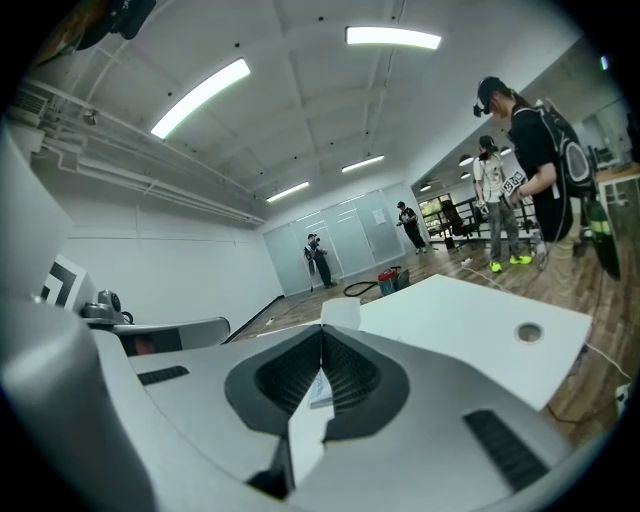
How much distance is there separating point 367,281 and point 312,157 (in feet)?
11.227

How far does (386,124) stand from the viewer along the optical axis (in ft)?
9.867

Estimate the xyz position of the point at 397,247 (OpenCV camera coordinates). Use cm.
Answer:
(232.5, -14.4, 443.3)

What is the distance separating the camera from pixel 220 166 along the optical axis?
2788 mm

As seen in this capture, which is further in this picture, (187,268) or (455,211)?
(455,211)

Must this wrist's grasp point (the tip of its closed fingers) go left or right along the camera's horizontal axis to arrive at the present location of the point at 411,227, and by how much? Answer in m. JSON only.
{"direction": "right", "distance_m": 2.402}

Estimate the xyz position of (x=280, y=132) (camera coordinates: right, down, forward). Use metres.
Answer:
(-0.876, -2.478, 2.592)

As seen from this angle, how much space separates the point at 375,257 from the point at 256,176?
4208 mm

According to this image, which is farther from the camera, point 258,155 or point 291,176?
point 291,176

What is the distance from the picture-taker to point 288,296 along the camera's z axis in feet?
15.629

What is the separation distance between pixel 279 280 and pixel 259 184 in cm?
305.4

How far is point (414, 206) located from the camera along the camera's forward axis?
4313 mm

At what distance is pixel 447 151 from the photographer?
230.6 cm

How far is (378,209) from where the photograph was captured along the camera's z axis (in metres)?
4.466

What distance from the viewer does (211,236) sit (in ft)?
9.606

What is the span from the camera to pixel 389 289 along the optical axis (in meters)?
1.876

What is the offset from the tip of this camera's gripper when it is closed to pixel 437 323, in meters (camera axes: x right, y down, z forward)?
(0.302, 0.131, 0.207)

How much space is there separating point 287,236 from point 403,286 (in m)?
3.863

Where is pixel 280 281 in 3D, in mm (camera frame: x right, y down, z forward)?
(-1421, 987, 4922)

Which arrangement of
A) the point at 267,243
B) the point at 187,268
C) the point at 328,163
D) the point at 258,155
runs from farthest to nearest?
1. the point at 267,243
2. the point at 328,163
3. the point at 258,155
4. the point at 187,268

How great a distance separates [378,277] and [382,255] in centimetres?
269.9

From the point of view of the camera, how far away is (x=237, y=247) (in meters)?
3.660

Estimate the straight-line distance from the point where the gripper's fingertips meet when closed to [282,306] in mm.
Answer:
4014

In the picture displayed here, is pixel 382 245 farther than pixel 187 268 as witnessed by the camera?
Yes

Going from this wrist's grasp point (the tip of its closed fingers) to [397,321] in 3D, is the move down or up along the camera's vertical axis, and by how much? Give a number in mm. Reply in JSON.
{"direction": "down", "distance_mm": 158}

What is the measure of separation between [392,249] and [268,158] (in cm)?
430.8

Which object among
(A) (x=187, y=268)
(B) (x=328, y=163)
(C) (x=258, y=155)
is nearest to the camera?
(A) (x=187, y=268)
